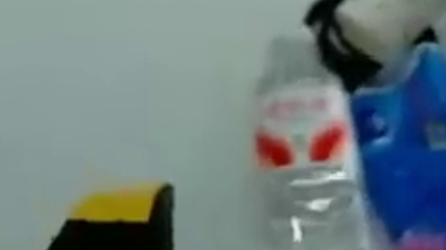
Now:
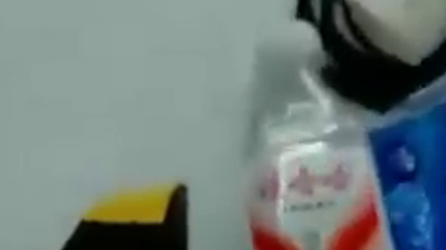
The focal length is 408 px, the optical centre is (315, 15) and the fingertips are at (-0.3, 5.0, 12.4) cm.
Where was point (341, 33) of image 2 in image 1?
[334, 45]
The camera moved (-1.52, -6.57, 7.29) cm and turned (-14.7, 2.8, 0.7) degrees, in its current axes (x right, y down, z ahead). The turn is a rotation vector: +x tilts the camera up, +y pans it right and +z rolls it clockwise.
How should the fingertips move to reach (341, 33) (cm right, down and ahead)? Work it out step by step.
Same point in image 1: (334, 45)
Lens distortion: small
With the camera's turn undone = (334, 45) rotated by (14.7, -2.8, -0.7) degrees = (314, -61)
Parallax in y = -61 - 33 = -94 px
Pixels from centre = -61 - 15 = -76 px
Depth = (focal length * move down - pixels from centre * move ahead) / parallax = (408 * (-6.57) - (-76) * 7.29) / (-94) = (-2680.56 - (-554.04)) / (-94) = -2126.52 / (-94) = 22.6 cm
Right of the camera = (x - centre x) * depth / focal length = (341 - 315) * 22.6 / 408 = 1.4 cm
Down from the camera = (y - centre y) * depth / focal length = (33 - 15) * 22.6 / 408 = 1.0 cm
From the fingertips = (right, down, depth) - fingertips = (1.4, 1.0, 22.6) - (-0.3, 5.0, 12.4) = (1.7, -4.0, 10.2) cm
Is that point where the fingertips would close? no
